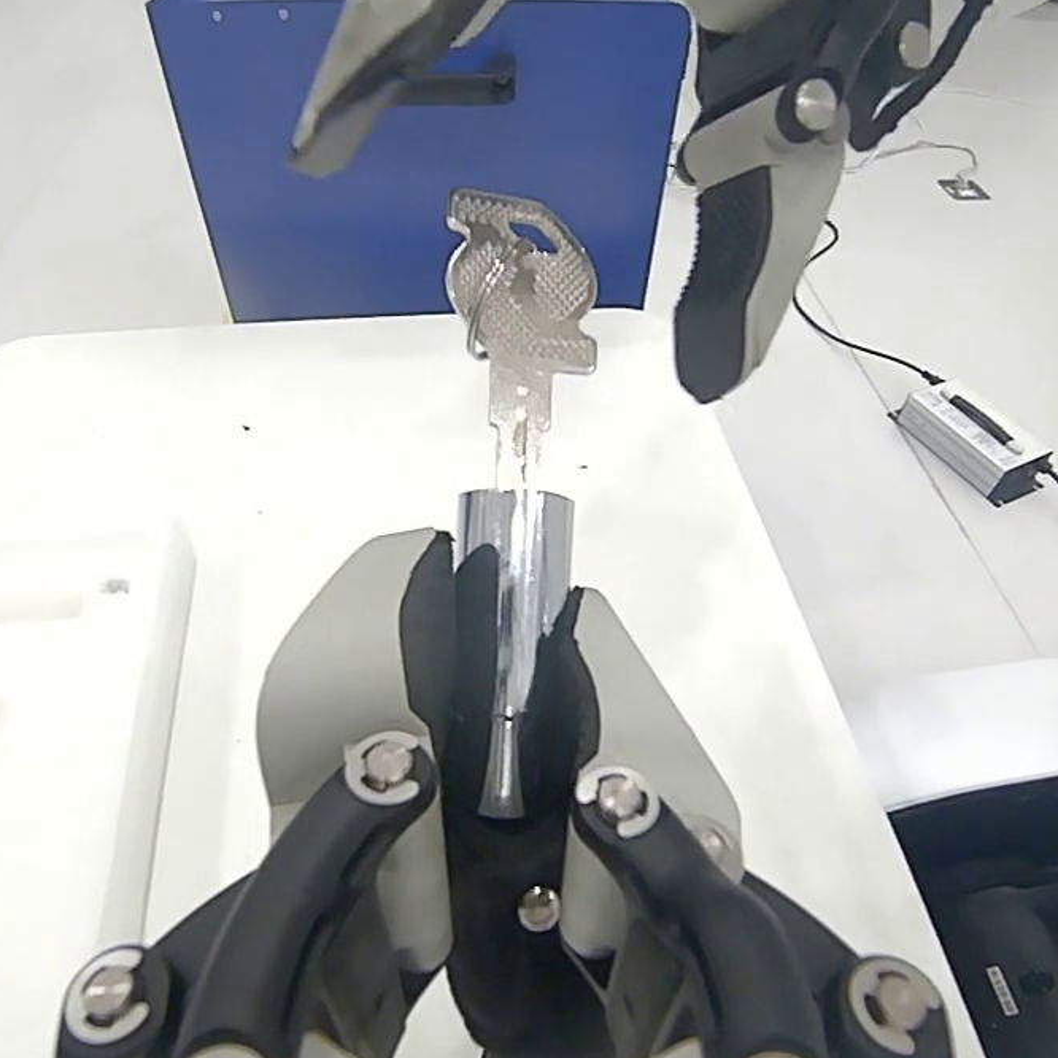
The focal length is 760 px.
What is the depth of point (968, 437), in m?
1.393
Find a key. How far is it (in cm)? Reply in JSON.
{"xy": [518, 278], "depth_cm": 14.2}
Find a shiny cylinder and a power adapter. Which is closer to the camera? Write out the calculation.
Shiny cylinder: at (525, 529), depth ≈ 12.0 cm
Power adapter: at (969, 436), depth ≈ 139.9 cm
Depths: 12.0 < 139.9
Closer to the camera: shiny cylinder
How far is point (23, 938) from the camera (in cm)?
30.6
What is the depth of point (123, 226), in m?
1.907
